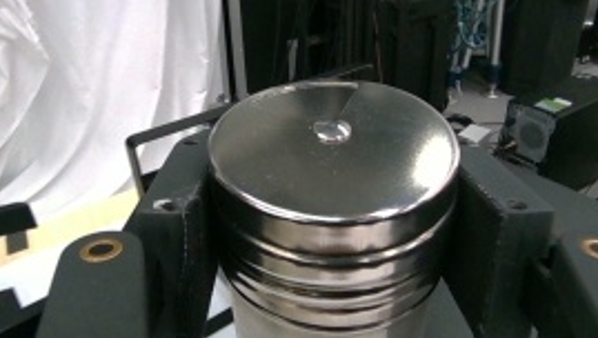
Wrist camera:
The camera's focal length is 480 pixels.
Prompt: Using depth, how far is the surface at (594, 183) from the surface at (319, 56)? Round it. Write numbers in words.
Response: one hundred sixteen centimetres

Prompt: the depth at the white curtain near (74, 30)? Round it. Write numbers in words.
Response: one hundred fifty-three centimetres

